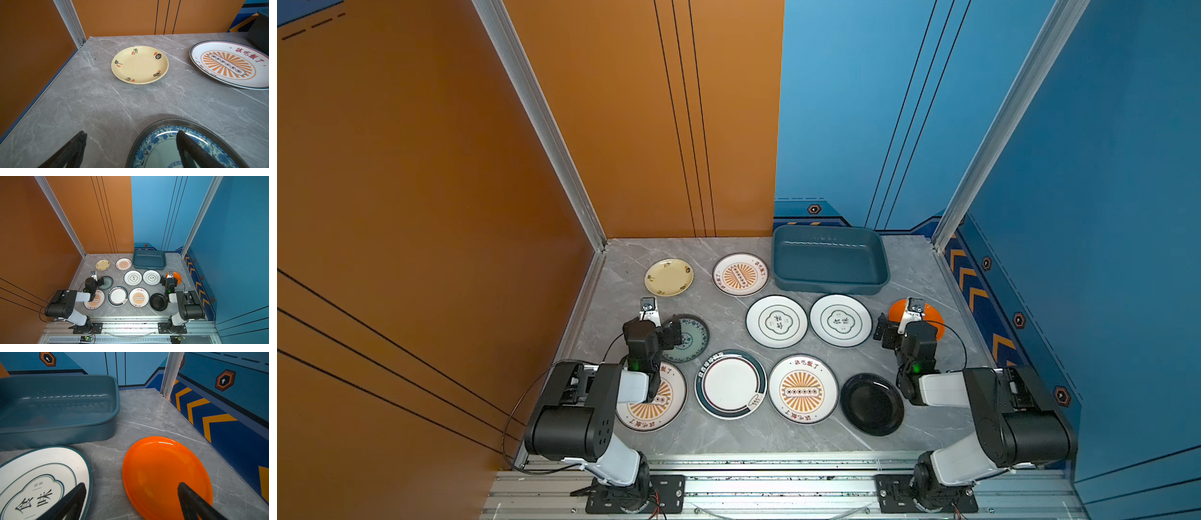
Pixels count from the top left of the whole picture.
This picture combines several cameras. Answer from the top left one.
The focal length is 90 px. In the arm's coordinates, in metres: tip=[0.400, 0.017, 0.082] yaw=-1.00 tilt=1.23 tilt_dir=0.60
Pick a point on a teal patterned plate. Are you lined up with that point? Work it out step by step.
Teal patterned plate: pixel (160, 148)
Going straight down, the gripper lands at: (132, 149)
Gap right in the image ≈ 0.042 m
Gap up in the image ≈ 0.002 m
Image right, in the arm's axes = (cos(yaw), sin(yaw)) = (cos(-1.00), sin(-1.00)) = (0.540, -0.841)
Image up, in the arm's axes = (-sin(yaw), cos(yaw)) = (0.841, 0.540)
Move = gap right × image right + gap up × image up = 0.042 × (0.540, -0.841) + 0.002 × (0.841, 0.540) = (0.024, -0.034) m
Goal = tip + move = (0.400, 0.017) + (0.024, -0.034) = (0.424, -0.017) m
Distance to move = √(0.024² + (-0.034)²) = 0.042 m
Lined up (within 0.02 m)? 0.042 ≥ 0.02, so no
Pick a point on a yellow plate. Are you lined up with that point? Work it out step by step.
Yellow plate: pixel (139, 64)
Going straight down, the gripper lands at: (132, 149)
Gap right in the image ≈ 0.024 m
Gap up in the image ≈ 0.195 m
Image right, in the arm's axes = (cos(yaw), sin(yaw)) = (cos(-1.00), sin(-1.00)) = (0.540, -0.841)
Image up, in the arm's axes = (-sin(yaw), cos(yaw)) = (0.841, 0.540)
Move = gap right × image right + gap up × image up = 0.024 × (0.540, -0.841) + 0.195 × (0.841, 0.540) = (0.177, 0.085) m
Goal = tip + move = (0.400, 0.017) + (0.177, 0.085) = (0.577, 0.102) m
Distance to move = √(0.177² + 0.085²) = 0.196 m
Lined up (within 0.02 m)? 0.196 ≥ 0.02, so no
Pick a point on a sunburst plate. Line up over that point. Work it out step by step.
Sunburst plate: pixel (228, 64)
Going straight down, the gripper lands at: (132, 149)
Gap right in the image ≈ 0.253 m
Gap up in the image ≈ 0.169 m
Image right, in the arm's axes = (cos(yaw), sin(yaw)) = (cos(-1.00), sin(-1.00)) = (0.540, -0.841)
Image up, in the arm's axes = (-sin(yaw), cos(yaw)) = (0.841, 0.540)
Move = gap right × image right + gap up × image up = 0.253 × (0.540, -0.841) + 0.169 × (0.841, 0.540) = (0.279, -0.122) m
Goal = tip + move = (0.400, 0.017) + (0.279, -0.122) = (0.679, -0.105) m
Distance to move = √(0.279² + (-0.122)²) = 0.305 m
Lined up before moving (within 0.02 m)? 0.305 ≥ 0.02, so no
